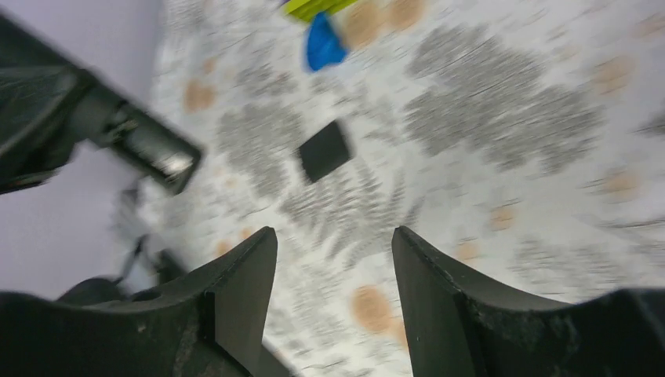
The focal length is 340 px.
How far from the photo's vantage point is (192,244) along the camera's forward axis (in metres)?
0.47

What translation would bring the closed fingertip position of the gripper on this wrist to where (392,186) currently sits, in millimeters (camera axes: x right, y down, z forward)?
(45, -23, 118)

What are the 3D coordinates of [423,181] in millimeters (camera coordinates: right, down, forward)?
(64, -8, 251)

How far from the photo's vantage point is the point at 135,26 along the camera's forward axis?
1.848ft

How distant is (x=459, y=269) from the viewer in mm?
94

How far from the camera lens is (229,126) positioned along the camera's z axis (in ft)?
1.32

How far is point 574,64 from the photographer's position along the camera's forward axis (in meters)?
0.19

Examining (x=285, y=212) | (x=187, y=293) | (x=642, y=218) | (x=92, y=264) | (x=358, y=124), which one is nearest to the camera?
(x=187, y=293)

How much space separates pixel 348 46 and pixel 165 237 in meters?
0.41

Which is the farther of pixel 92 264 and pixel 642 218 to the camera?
pixel 92 264

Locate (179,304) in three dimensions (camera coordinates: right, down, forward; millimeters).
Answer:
(-31, 22, 66)

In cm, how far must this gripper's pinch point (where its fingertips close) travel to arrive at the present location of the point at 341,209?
15.1

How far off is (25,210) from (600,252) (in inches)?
29.56

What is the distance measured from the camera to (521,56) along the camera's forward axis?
0.21 metres

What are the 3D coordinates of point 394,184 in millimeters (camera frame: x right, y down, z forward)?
(46, -6, 266)

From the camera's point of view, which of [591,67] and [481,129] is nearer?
[591,67]

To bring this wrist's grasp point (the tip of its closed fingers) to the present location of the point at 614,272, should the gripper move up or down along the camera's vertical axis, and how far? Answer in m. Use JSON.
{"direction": "down", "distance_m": 0.026}

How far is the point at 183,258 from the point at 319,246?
0.27 m

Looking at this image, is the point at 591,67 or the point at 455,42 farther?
the point at 455,42

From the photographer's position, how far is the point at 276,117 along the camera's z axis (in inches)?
13.76

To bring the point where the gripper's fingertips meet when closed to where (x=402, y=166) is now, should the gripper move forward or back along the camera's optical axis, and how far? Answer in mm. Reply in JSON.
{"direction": "forward", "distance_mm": 111}

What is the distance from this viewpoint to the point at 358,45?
0.926 ft

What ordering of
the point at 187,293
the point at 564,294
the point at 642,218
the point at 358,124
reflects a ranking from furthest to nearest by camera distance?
the point at 358,124 → the point at 564,294 → the point at 642,218 → the point at 187,293

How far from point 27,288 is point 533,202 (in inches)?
31.13

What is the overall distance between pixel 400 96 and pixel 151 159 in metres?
0.18

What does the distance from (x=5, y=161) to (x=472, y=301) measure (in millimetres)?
250

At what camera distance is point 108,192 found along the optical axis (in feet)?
2.09
